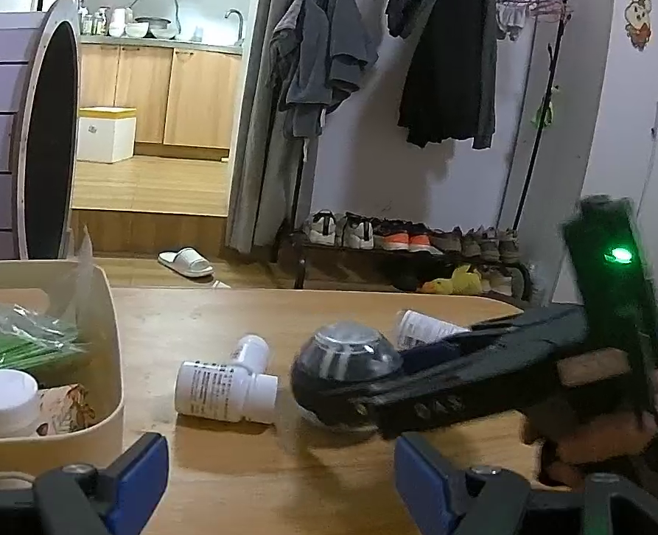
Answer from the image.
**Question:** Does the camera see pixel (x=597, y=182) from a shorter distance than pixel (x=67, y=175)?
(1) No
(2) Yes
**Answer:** (1)

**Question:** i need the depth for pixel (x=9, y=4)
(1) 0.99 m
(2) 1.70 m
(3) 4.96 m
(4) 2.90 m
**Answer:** (2)

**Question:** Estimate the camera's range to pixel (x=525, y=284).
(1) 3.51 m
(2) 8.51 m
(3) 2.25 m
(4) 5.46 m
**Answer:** (3)

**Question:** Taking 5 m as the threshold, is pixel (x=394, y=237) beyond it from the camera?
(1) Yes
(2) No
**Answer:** (2)

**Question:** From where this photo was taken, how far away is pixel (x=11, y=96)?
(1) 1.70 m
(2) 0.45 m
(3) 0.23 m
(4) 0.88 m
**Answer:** (4)

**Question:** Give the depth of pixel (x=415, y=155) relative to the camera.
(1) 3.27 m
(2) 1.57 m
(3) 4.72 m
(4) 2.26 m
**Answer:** (4)

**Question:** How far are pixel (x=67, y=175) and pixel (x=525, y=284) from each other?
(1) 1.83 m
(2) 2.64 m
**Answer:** (1)

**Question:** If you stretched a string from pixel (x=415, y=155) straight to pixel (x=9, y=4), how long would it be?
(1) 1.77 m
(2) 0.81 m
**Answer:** (1)

